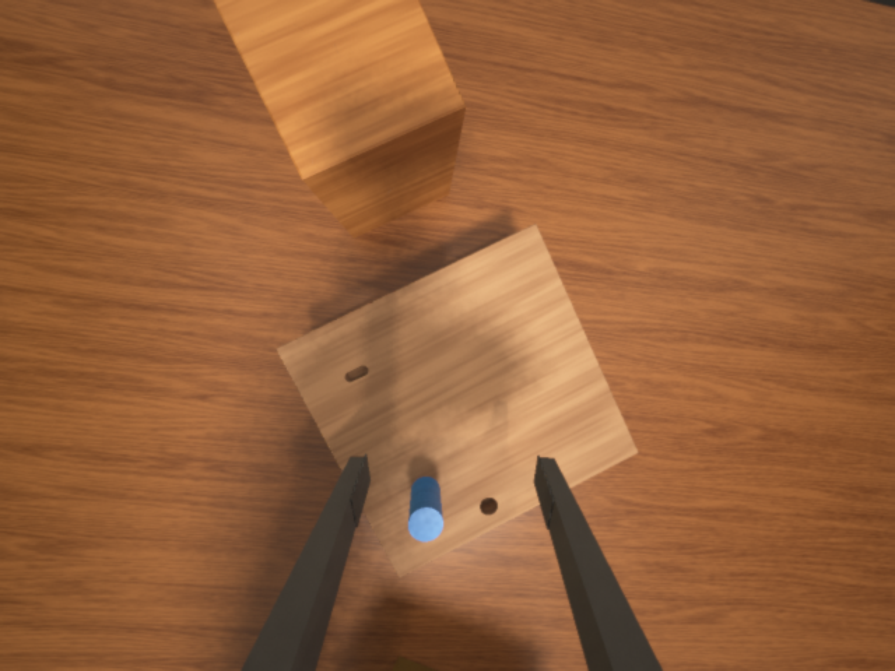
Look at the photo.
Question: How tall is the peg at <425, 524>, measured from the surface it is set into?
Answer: 28mm.

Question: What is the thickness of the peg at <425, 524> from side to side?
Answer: 16mm.

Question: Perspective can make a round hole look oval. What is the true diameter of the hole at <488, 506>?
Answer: 10mm.

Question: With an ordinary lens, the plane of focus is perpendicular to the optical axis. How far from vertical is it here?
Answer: 85°.

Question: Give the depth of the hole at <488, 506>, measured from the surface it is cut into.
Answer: 10mm.

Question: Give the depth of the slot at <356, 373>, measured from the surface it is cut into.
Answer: 8mm.

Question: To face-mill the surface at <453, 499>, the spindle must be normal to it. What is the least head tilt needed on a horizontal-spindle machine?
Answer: 90°.

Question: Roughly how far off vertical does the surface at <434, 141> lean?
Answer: 0°.

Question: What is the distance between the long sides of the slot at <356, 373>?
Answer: 5mm.

